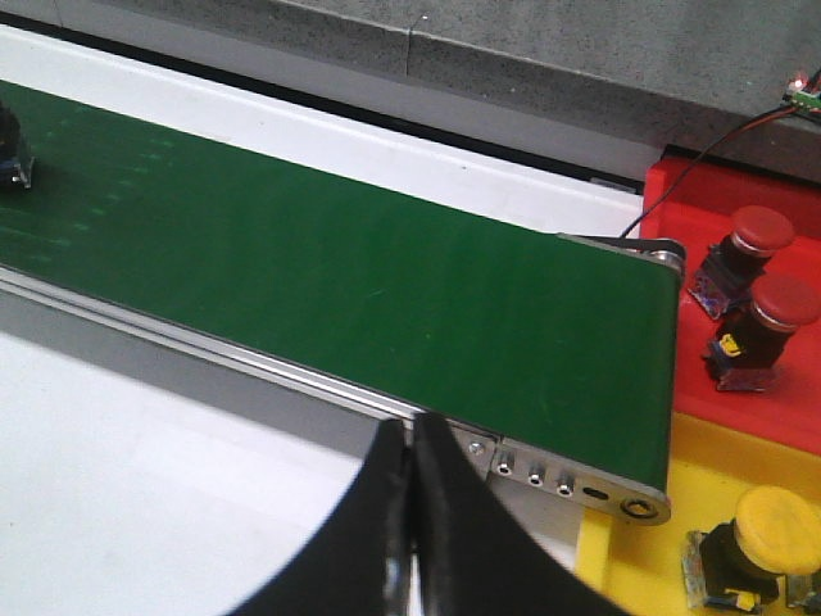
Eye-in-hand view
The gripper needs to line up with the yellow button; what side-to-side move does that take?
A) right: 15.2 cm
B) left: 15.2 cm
A
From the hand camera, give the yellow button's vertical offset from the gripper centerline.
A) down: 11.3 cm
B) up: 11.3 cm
A
